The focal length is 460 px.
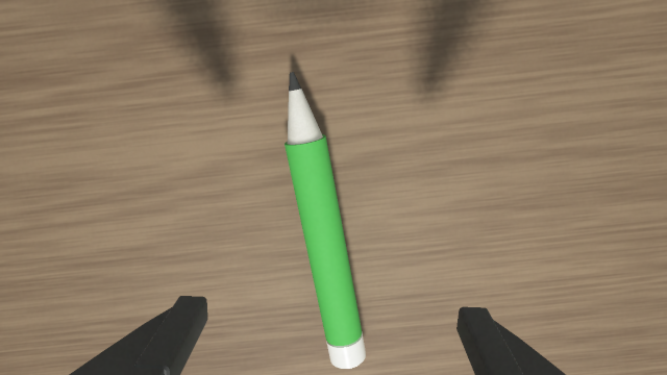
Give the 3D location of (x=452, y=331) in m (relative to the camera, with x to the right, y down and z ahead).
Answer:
(0.055, 0.066, 0.211)

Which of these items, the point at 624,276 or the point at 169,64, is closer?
the point at 169,64

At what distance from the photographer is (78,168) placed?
18.6cm

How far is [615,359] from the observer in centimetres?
21.6

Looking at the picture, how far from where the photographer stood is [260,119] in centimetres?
18.1

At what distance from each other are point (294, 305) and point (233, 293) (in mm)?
28

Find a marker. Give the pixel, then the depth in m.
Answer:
[323,231], 0.178 m

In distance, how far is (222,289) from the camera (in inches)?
8.00

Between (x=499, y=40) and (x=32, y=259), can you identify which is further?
(x=32, y=259)

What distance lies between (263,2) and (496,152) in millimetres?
108

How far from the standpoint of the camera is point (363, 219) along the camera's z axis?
194mm

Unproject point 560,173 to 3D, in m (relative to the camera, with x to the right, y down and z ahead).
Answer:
(0.094, -0.006, 0.189)

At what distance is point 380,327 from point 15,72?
7.21 inches

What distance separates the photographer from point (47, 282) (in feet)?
0.661

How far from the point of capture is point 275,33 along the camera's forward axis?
0.564 feet

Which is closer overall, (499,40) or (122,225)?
(499,40)

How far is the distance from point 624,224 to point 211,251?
178 millimetres

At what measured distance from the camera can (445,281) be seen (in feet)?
0.667
